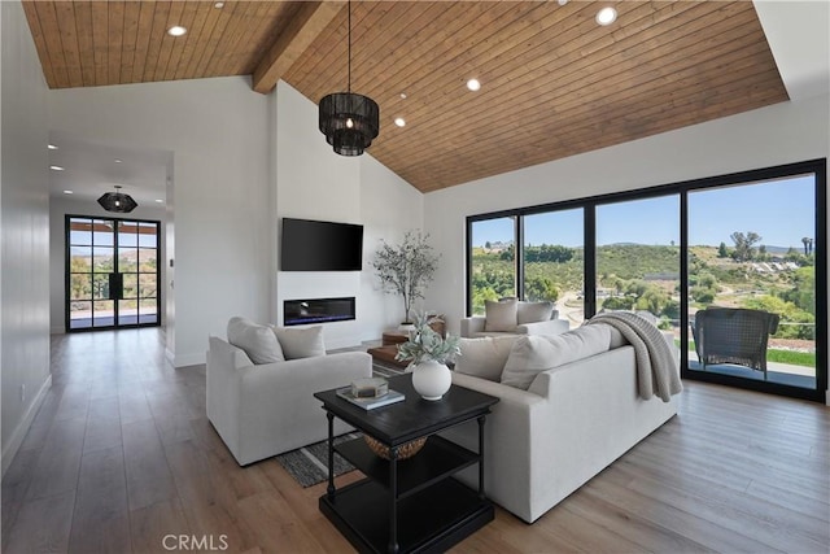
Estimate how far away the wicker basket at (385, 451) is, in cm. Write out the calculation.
Endpoints: (364, 439), (426, 441)
Actual size ≈ 31.8 cm
Apparent size = √((426 − 364)² + (441 − 439)²) = 62 px
Focal length ≈ 400 px
Depth = focal length × actual size ÷ apparent size = 400 × 31.8 ÷ 62 = 205.2 cm
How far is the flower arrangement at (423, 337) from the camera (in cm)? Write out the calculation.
Endpoints: (397, 347), (460, 347)
Actual size ≈ 31.9 cm
Apparent size = 460 − 397 = 63 px
Depth = focal length × actual size ÷ apparent size = 400 × 31.9 ÷ 63 = 202.5 cm
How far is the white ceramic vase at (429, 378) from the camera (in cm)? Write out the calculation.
Endpoints: (431, 359), (431, 401)
Actual size ≈ 21.0 cm
Apparent size = 401 − 359 = 42 px
Depth = focal length × actual size ÷ apparent size = 400 × 21.0 ÷ 42 = 200.0 cm
